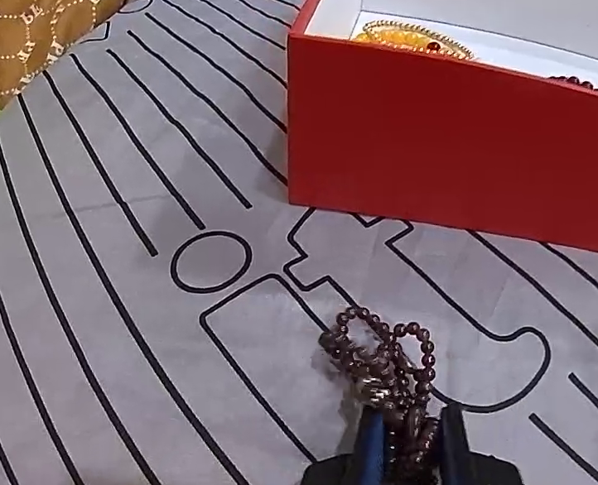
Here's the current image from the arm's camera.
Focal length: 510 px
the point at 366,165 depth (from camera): 0.16m
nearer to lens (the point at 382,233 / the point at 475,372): the point at 475,372
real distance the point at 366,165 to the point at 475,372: 0.07m
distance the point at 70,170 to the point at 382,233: 0.13m
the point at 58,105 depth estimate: 0.23m
